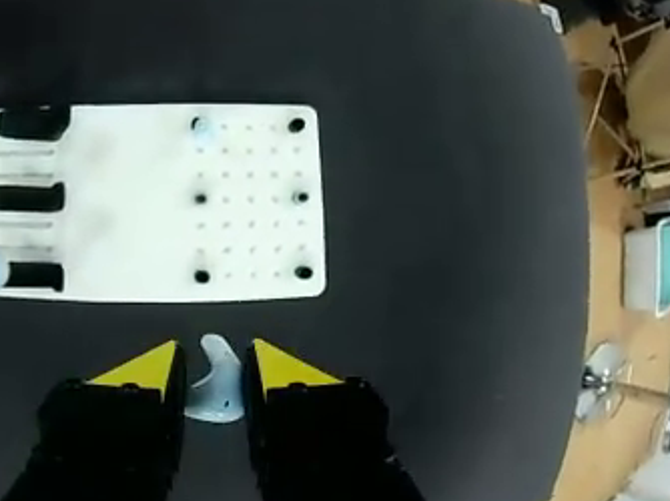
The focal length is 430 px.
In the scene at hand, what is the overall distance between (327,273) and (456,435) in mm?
234

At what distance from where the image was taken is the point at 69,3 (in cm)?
27.7

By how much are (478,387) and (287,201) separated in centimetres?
28.0

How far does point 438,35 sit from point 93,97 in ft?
1.14

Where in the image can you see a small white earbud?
(211, 379)

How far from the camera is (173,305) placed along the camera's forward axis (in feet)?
1.03

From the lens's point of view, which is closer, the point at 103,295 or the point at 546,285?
the point at 103,295

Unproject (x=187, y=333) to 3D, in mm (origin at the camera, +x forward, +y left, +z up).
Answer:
(320, 114, -69)

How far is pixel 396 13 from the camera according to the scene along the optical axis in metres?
0.39

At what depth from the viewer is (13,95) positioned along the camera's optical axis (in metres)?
0.26

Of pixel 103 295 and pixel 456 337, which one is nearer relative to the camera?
pixel 103 295

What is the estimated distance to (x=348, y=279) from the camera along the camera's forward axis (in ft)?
1.19

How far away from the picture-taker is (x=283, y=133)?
0.34 metres

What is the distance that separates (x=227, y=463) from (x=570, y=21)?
1939mm

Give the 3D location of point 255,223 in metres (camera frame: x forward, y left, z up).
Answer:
(0.330, 0.062, 0.021)

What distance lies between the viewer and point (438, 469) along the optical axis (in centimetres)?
40.6

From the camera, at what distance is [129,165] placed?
29.5 cm

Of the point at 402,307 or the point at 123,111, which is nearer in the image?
the point at 123,111
